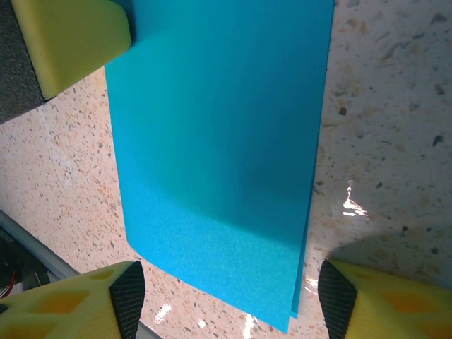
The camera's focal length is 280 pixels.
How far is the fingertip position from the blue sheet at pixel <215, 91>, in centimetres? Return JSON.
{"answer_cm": 6.2}
